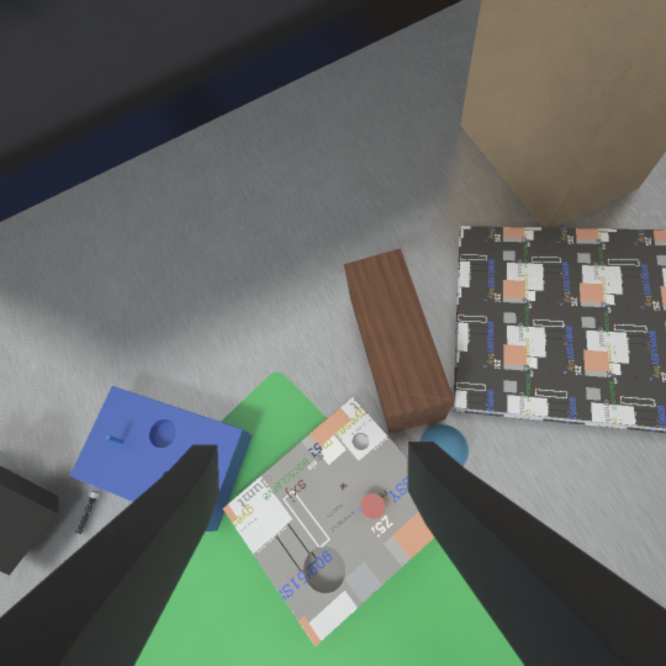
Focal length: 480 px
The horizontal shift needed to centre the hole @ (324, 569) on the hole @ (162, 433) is 168 mm.
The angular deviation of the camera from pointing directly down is 22 deg.
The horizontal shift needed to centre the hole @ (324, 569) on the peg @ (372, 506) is 58 mm.
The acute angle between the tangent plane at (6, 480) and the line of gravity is 1 deg.
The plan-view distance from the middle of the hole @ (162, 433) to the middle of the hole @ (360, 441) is 165 mm.
